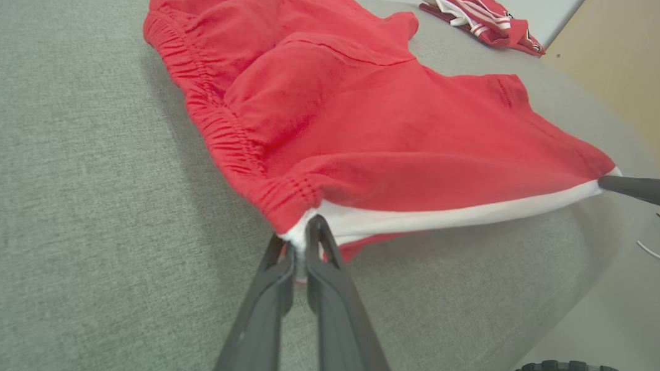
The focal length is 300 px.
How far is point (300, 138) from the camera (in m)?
0.189
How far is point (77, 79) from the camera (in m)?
0.173
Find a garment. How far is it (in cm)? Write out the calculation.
Position in the image: (361, 139)
Edge pixels: (149, 5), (502, 220)
Span in pixels = √((502 - 149)² + (220 - 5)²) = 413 px
Physical span ≈ 26.2 cm
Depth = focal length × physical span / span in pixels = 300 × 26.2 / 413 = 19.0 cm
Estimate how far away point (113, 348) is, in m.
0.111
